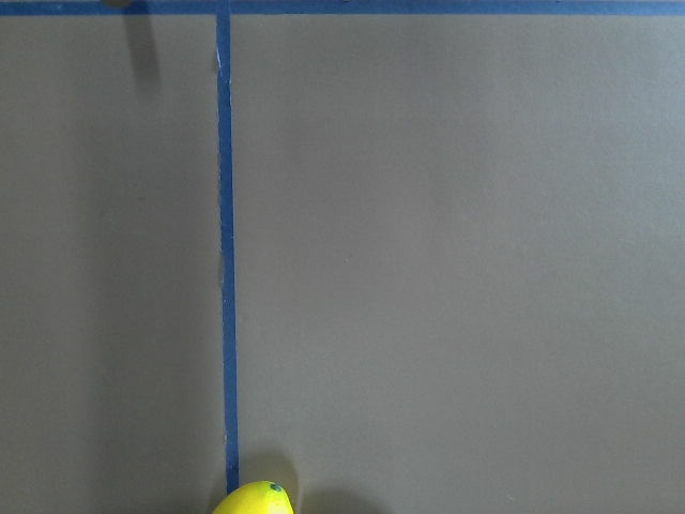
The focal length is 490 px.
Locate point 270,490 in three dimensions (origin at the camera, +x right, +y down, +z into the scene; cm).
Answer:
(-5.2, 16.6, 34.9)

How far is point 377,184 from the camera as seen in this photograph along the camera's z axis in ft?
1.22

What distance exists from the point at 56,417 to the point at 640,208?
0.47 m

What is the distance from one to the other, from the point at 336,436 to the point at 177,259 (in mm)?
181

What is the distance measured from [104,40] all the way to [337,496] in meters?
0.38

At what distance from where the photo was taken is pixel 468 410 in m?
0.38

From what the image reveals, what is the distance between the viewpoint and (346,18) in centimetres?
36.3

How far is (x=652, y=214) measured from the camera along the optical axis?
378mm

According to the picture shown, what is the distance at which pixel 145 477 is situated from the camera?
37.9 cm

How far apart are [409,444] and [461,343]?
8.9 centimetres

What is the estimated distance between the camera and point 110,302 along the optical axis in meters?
0.37

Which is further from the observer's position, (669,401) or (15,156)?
(669,401)

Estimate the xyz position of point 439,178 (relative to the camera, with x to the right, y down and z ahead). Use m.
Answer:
(0.072, -0.058, 0.371)

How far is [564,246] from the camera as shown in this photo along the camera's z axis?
0.38 metres

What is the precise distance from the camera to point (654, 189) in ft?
1.24

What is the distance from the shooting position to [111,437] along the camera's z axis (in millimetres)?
376

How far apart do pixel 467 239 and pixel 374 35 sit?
166mm

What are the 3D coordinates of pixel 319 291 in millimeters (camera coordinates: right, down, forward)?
(-18, 28, 374)

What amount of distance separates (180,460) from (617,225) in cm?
37.9
